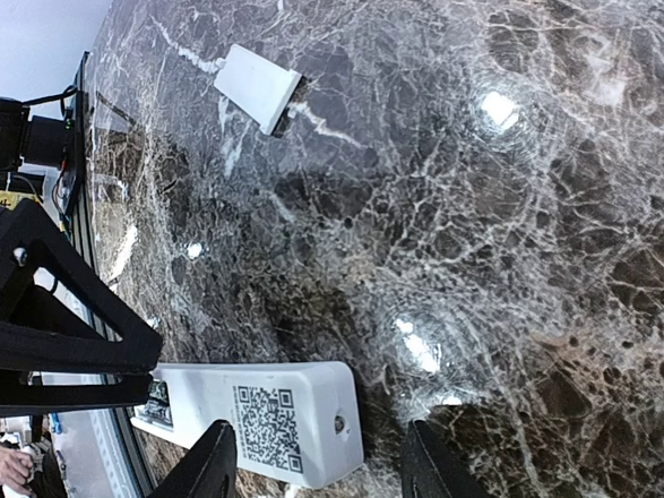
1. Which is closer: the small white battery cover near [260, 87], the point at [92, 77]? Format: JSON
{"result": "small white battery cover near [260, 87]"}
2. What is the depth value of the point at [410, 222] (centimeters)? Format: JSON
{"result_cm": 10.4}
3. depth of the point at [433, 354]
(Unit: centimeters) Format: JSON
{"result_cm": 9.6}
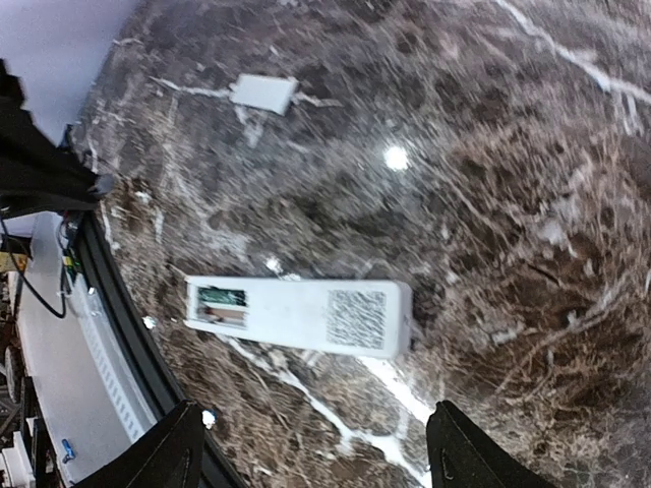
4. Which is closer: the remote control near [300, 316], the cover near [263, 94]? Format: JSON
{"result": "remote control"}
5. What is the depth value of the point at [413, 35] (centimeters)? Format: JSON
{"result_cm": 17.6}
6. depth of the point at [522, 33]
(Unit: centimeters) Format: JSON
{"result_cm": 14.0}
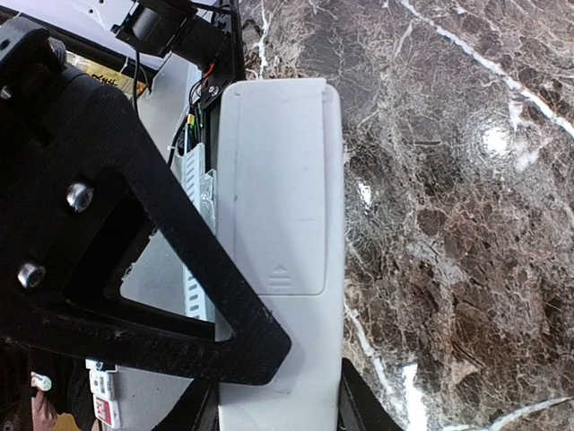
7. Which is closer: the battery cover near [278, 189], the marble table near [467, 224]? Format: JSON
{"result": "battery cover"}
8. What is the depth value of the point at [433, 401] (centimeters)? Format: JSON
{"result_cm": 13.2}
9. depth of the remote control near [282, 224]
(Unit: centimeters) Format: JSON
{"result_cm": 8.0}
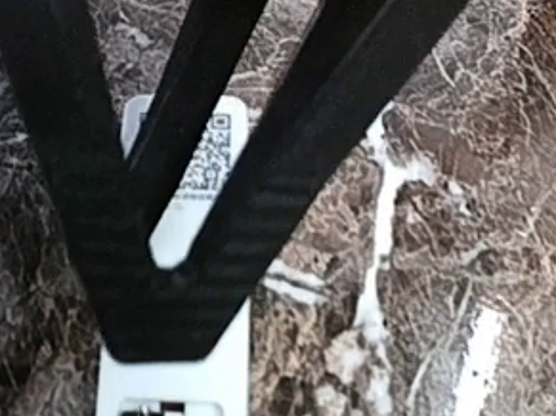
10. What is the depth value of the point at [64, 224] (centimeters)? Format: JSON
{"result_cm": 7.5}
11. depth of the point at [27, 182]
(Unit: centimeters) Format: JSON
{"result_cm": 19.1}
